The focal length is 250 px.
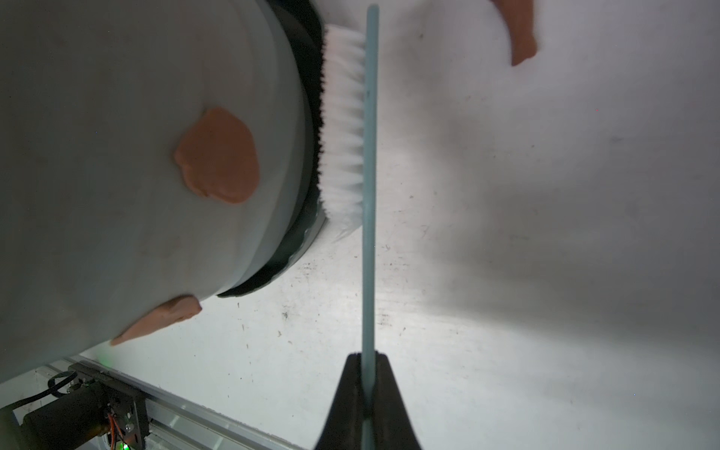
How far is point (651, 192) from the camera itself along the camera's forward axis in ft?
0.340

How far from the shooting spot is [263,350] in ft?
0.679

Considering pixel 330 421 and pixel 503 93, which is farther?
pixel 503 93

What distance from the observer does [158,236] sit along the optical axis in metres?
0.083

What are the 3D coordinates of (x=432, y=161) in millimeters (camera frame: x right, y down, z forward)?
(39, -31, 136)

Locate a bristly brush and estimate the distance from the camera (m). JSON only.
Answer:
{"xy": [342, 116], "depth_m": 0.087}

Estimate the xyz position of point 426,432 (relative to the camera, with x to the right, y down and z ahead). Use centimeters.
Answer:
(4.1, 12.0, 15.6)

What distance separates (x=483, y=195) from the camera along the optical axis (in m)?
0.128

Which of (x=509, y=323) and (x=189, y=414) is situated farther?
(x=189, y=414)

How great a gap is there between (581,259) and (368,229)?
0.106 metres

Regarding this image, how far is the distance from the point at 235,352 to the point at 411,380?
6.19 inches

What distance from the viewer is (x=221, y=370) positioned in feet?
0.765

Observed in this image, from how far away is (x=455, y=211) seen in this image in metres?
0.134

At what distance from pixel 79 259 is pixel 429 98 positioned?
14.8cm

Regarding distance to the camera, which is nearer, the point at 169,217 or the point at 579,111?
the point at 169,217

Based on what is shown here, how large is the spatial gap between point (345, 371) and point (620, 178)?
0.133 m

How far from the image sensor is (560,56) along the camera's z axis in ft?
0.361

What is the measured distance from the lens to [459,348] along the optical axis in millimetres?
142
